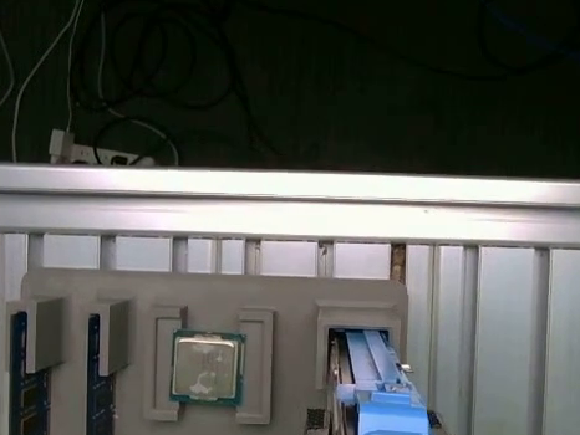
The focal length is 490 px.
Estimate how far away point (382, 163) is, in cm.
109.7
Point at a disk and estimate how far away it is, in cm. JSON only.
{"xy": [366, 366], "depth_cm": 17.4}
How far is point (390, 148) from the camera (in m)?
1.10
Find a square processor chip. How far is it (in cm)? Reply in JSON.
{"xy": [207, 368], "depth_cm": 24.8}
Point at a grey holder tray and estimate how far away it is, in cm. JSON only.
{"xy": [72, 292], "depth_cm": 25.8}
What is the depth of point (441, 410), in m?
0.27
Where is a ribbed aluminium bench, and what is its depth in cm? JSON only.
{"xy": [547, 347], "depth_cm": 27.2}
